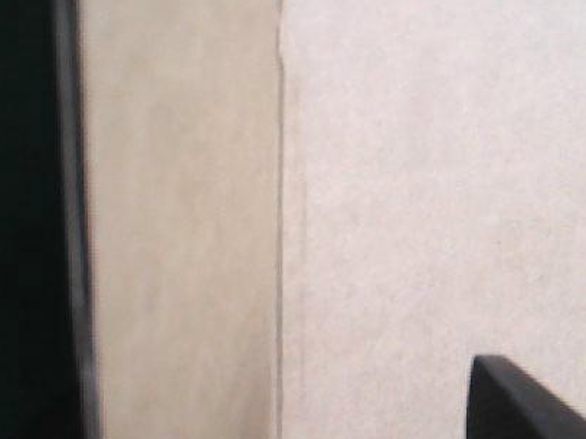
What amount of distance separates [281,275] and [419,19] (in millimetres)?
70

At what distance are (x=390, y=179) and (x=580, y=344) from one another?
0.342 feet

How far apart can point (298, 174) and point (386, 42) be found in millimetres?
38

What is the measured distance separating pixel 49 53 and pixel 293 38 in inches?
2.09

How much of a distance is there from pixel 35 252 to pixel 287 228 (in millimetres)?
57

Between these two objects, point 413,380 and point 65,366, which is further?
point 413,380

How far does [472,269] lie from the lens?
0.661 ft

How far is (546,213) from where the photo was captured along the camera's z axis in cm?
21.3

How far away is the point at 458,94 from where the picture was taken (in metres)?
0.185

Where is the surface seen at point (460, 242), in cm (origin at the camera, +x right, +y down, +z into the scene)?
(4.6, 0.6, 19.6)

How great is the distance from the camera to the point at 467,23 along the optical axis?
0.593ft

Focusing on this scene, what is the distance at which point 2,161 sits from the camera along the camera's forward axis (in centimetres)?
12.6

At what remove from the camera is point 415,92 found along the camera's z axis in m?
0.177

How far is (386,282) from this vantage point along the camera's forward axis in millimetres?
186

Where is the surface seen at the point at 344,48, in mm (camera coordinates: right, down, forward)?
(12, -39, 164)

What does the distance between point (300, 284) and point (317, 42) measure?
5.7cm

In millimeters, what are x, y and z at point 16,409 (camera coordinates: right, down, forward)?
(-53, 37, 137)

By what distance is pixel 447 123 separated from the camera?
18.5 centimetres

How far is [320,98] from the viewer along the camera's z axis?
163 millimetres
